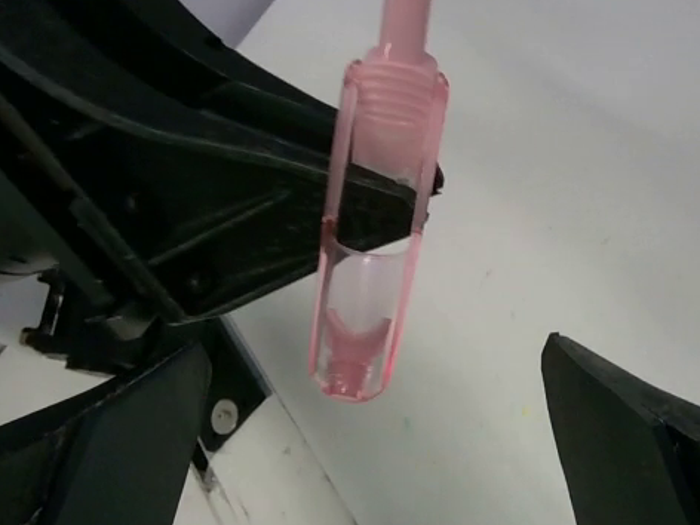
Work out how far the point at (174,189) is from the camera's viewpoint. Tell me briefly. Answer: It's 16.6cm away.
Work out how far the point at (522,196) is from the camera's viewpoint. Tell me briefly. Answer: It's 40.7cm away.
Work out how far the point at (282,485) is from the camera's viewpoint. Tell me briefly. Answer: It's 44.8cm away.
Work out how far the point at (71,252) is from the camera's viewpoint. Tell me briefly. Answer: It's 17.1cm away.
Work out how far the point at (295,248) is from the camera's viewpoint. Tell me briefly. Answer: It's 17.0cm away.
Work out how far the point at (585,402) is from the camera's viewpoint. Tell me briefly. Answer: It's 11.3cm away.
please estimate depth for the point at (239,396)
Tell me briefly. Answer: Estimated at 49.5cm.
I need the actual distance from the point at (71,252) to the point at (522,196), not the on-screen one. Tell me briefly. Answer: Best guess: 31.2cm.
